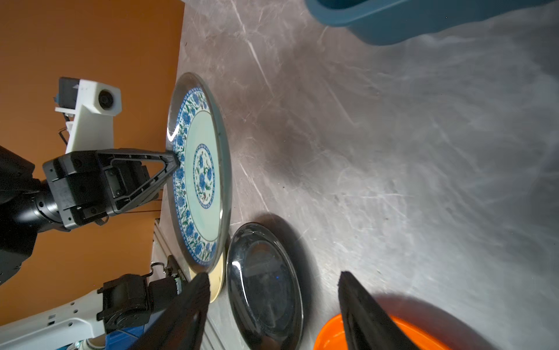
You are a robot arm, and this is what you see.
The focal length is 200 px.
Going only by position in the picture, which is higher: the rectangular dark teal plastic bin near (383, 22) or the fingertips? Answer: the rectangular dark teal plastic bin near (383, 22)
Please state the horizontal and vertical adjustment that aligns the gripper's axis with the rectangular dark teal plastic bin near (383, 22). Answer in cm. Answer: 7.1 centimetres to the right, 10.9 centimetres up
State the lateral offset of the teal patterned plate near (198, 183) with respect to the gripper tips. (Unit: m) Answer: 0.067 metres to the left
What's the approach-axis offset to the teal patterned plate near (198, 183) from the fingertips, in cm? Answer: approx. 9.7 centimetres
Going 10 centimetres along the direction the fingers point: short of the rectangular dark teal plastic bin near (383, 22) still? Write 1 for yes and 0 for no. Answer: 0
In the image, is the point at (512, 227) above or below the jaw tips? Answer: above
